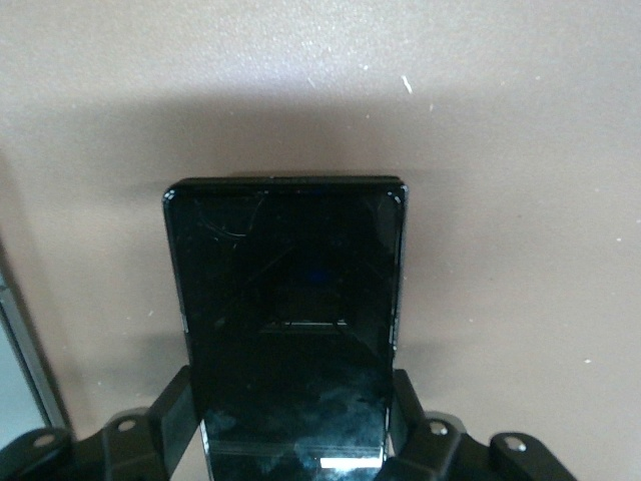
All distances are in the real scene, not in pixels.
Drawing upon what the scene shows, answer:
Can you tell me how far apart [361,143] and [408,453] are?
9.0 cm

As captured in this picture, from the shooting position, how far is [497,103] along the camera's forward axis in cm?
12.2

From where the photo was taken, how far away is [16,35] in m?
0.112

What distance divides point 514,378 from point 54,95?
0.646ft

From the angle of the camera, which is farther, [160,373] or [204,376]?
[160,373]

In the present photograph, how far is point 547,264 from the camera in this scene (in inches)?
5.62

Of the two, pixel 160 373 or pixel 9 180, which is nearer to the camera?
pixel 9 180

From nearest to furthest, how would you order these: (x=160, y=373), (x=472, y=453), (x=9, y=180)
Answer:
(x=472, y=453), (x=9, y=180), (x=160, y=373)

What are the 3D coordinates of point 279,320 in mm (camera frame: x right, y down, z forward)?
(-14, 26, 127)

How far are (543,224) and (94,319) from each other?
0.555ft

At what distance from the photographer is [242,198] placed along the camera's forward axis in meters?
0.114

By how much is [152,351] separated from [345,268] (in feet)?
0.287

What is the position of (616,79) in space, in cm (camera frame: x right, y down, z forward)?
(9.2, -5.1, 12.0)

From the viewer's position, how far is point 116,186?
12.8 centimetres

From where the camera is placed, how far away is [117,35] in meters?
0.112

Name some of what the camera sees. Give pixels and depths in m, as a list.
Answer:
- phone (288,321): 0.127 m

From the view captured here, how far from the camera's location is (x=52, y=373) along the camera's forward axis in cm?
15.5

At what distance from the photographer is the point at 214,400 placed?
0.138 metres
